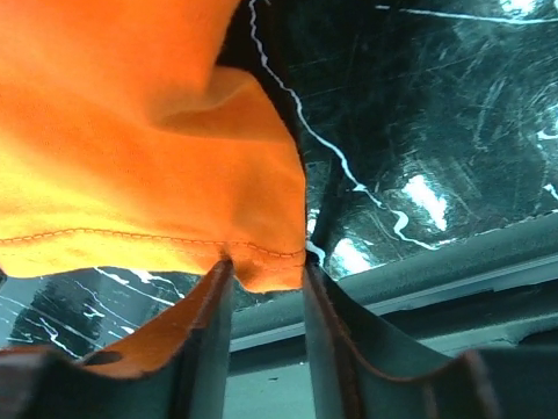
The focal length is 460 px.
lens-to-spot at pixel column 15, row 55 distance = 100 mm
farther target (the orange t-shirt at column 71, row 106, the spot at pixel column 197, row 240) = the spot at pixel column 197, row 240
the spot at pixel column 17, row 258 or the spot at pixel column 13, row 59 in front = the spot at pixel column 13, row 59
the spot at pixel column 237, row 52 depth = 97 mm
